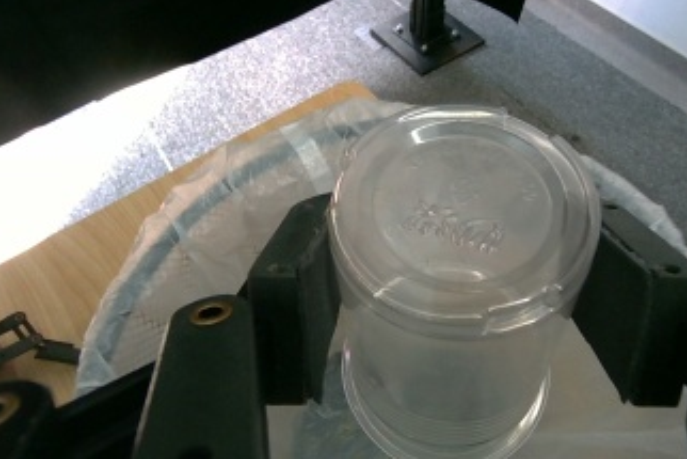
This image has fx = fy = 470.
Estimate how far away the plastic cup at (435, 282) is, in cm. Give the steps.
True span ~ 4.3 cm
Opposite edges: (340, 282), (581, 282)
Span in the image = 581 - 340 = 241 px
Distance from the camera = focal length * true span / span in the image = 470 * 4.3 / 241 = 8.4 cm
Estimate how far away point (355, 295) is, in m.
0.08
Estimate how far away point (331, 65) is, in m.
1.59
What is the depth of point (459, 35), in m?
1.65
